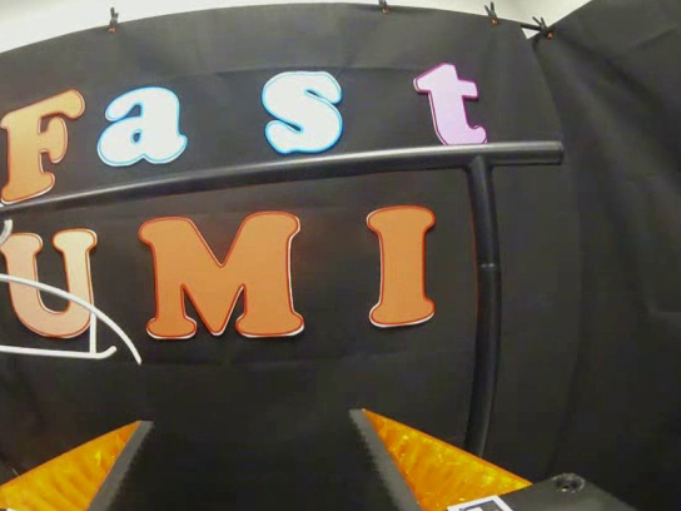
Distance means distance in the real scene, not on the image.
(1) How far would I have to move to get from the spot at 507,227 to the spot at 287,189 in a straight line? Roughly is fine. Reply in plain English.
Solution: About 0.57 m, straight-line.
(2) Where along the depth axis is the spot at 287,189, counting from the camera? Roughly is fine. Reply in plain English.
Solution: Somewhere near 0.91 m.
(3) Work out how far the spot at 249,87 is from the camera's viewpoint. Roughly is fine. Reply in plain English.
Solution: Somewhere near 0.91 m.
